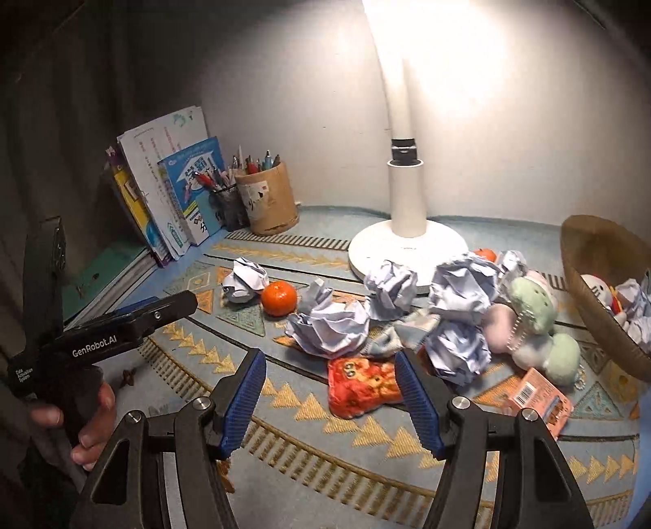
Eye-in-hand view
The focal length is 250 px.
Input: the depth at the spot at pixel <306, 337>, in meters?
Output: Close to 0.204 meters.
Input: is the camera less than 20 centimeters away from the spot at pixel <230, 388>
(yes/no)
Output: yes
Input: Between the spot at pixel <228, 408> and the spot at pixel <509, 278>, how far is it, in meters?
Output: It comes to 0.244 meters.
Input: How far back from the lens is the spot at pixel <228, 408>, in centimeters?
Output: It's about 7.3 centimeters away.
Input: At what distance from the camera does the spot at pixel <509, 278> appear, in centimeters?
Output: Looks like 19.4 centimeters.
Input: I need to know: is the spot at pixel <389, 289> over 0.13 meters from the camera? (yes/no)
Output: yes
